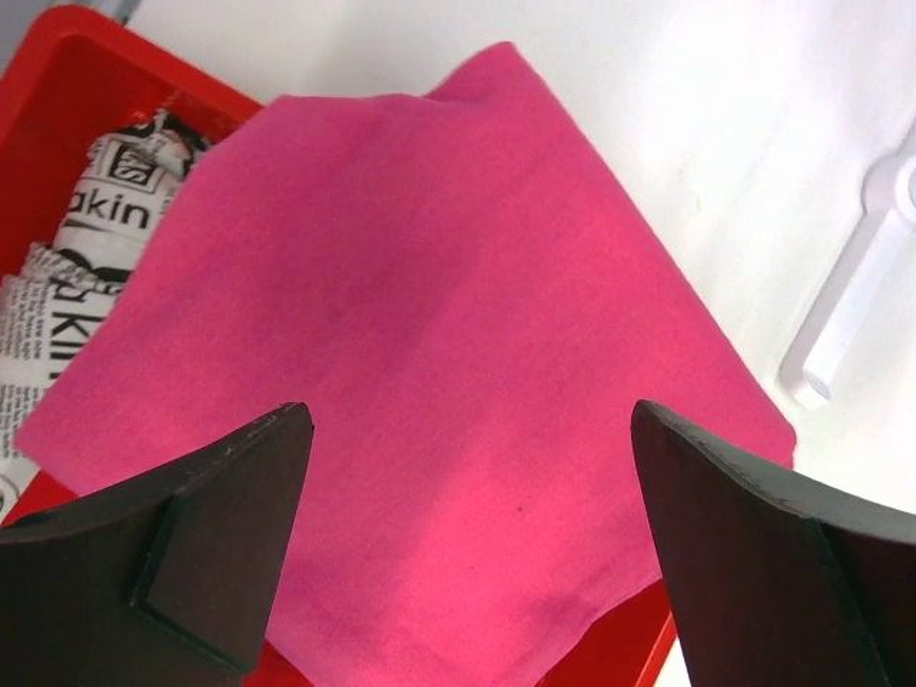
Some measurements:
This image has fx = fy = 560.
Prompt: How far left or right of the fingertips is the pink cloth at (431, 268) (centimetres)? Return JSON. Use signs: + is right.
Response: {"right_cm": -1.5}

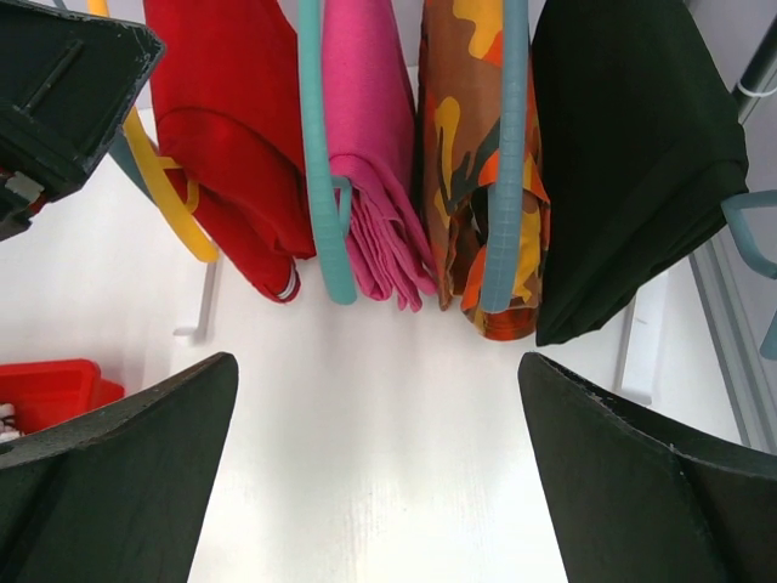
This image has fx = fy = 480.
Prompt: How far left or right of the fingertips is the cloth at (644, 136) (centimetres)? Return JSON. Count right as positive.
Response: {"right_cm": 14.3}

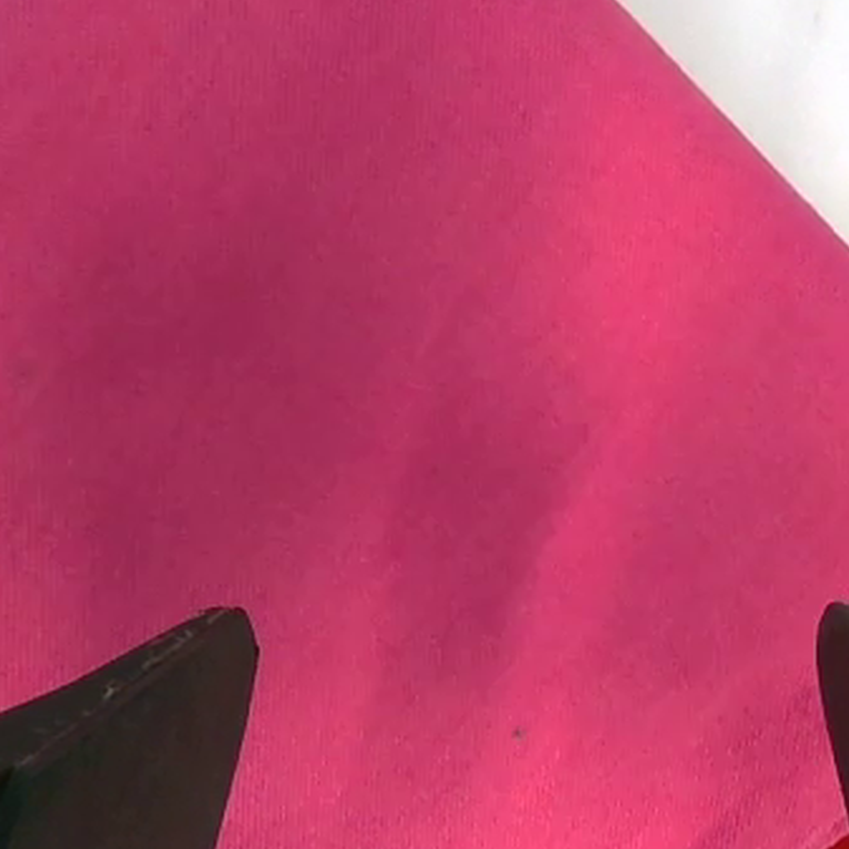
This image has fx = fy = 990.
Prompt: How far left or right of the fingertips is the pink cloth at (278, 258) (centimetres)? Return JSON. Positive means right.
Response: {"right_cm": -4.8}

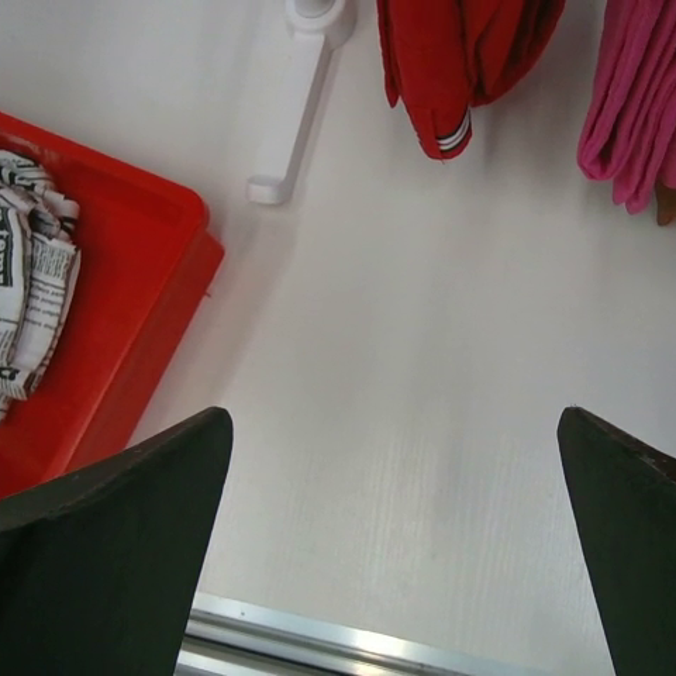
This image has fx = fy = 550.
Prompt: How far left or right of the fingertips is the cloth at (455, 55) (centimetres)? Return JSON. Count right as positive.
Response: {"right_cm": 3.1}

